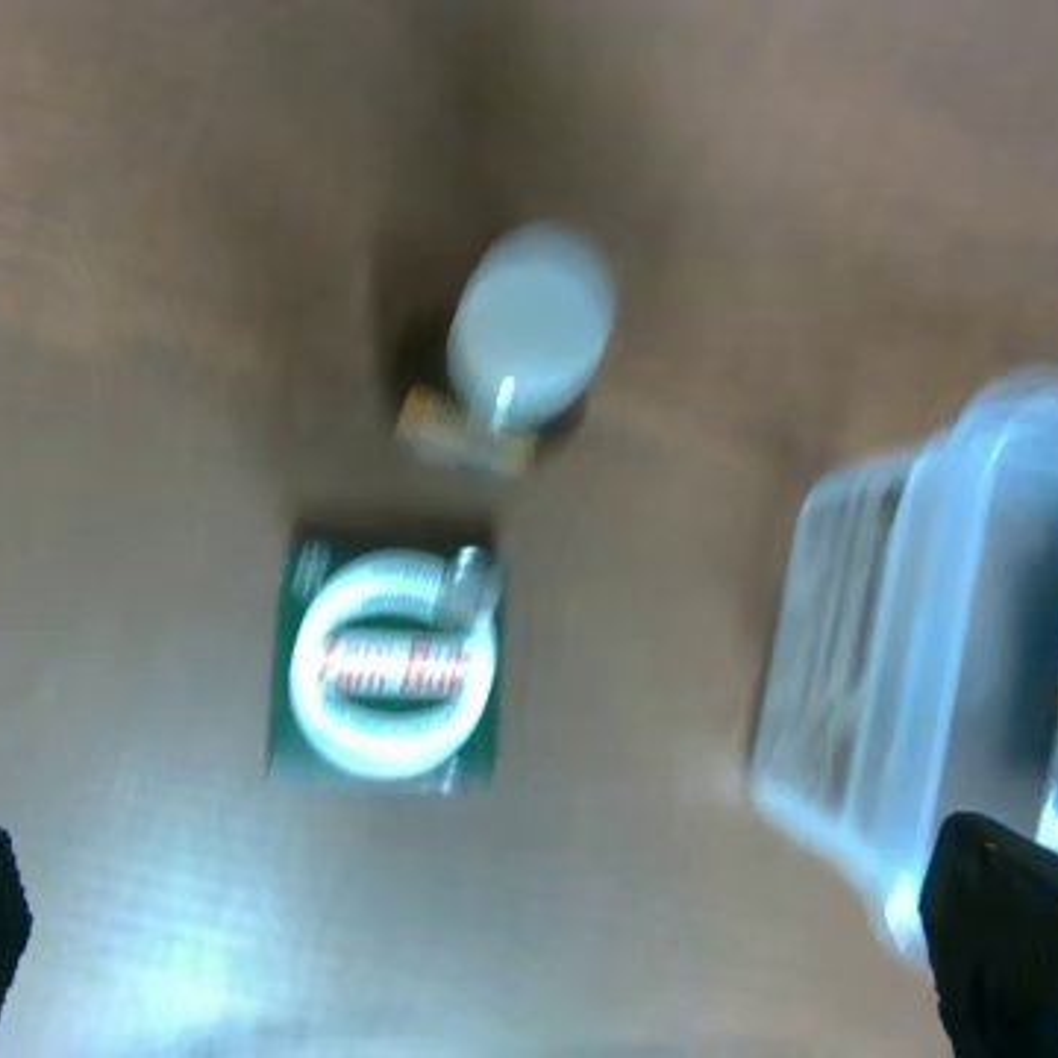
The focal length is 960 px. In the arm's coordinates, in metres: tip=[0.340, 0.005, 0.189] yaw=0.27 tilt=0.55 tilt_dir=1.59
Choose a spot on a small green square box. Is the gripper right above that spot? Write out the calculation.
Small green square box: at (389, 645)
Where the gripper would land: (353, 701)
Offset right in the picture ≈ 0.011 m
Offset up in the picture ≈ 0.016 m
Picture right, in the arm's axes = (cos(yaw), sin(yaw)) = (cos(0.27), sin(0.27)) = (0.964, 0.267)
Picture up, in the arm's axes = (-sin(yaw), cos(yaw)) = (-0.267, 0.964)
Move = offset right × picture right + offset up × picture up = 0.011 × (0.964, 0.267) + 0.016 × (-0.267, 0.964) = (0.006, 0.018) m
Goal = tip + move = (0.340, 0.005) + (0.006, 0.018) = (0.346, 0.023) m
Length of the move = √(0.006² + 0.018²) = 0.019 m
Lined up (within 0.02 m)? 0.019 < 0.02, so yes
